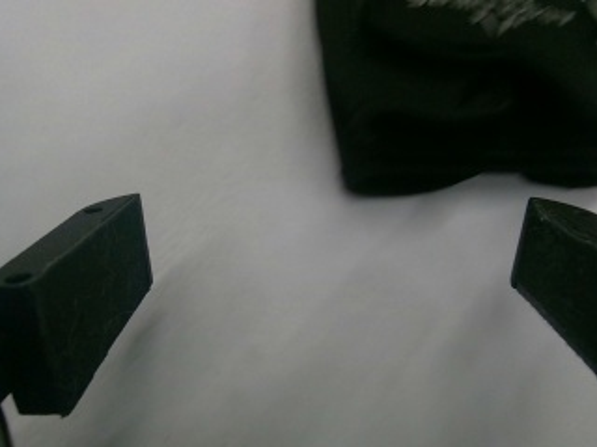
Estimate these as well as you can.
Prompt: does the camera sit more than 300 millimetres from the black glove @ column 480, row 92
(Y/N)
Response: N

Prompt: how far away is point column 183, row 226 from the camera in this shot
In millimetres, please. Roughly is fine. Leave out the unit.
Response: 119

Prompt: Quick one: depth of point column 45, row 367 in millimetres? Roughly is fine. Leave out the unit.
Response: 62

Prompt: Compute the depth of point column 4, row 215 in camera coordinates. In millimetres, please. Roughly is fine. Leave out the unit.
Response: 117

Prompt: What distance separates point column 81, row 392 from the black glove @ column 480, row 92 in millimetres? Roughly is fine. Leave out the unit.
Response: 120

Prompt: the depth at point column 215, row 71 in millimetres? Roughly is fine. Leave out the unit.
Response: 145

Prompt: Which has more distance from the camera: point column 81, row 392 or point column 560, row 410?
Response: point column 560, row 410

